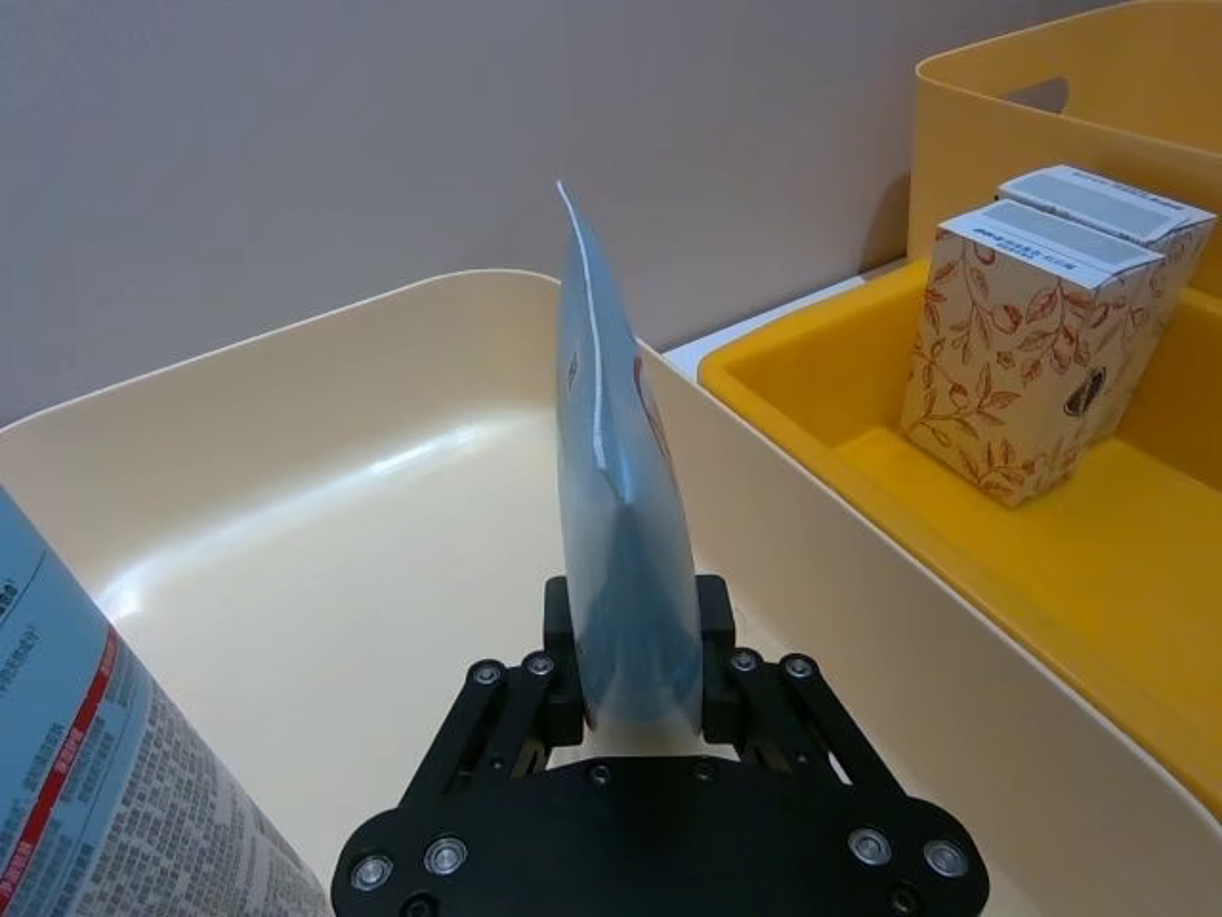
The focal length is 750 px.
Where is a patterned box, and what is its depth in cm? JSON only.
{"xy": [1028, 291], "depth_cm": 25.1}
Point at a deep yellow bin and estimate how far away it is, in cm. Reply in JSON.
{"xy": [1100, 574], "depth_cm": 27.3}
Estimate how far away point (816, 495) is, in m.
0.213
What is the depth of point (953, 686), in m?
0.188
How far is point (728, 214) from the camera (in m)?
0.395
